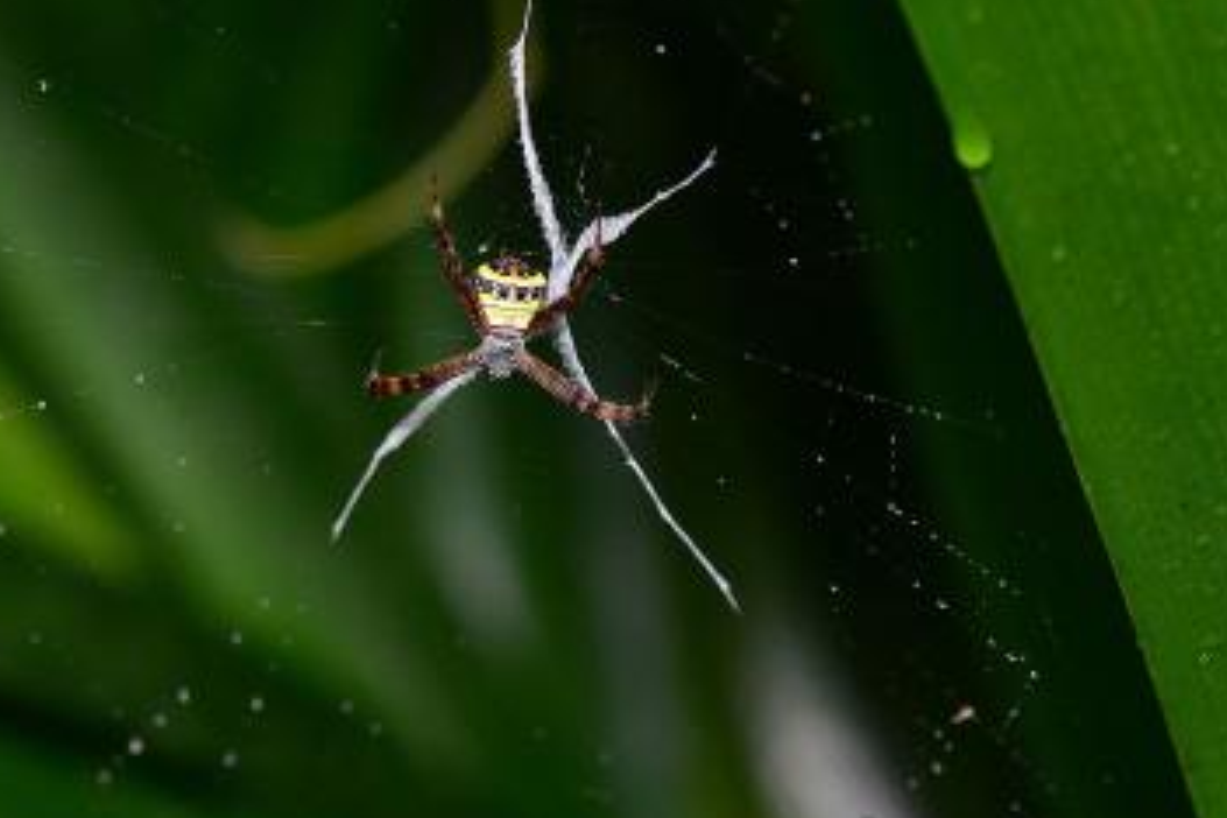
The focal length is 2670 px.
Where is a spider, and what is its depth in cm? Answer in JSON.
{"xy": [508, 330], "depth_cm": 25.4}
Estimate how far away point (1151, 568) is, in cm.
16.6
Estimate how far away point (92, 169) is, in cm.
21.8
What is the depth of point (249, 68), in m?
0.22
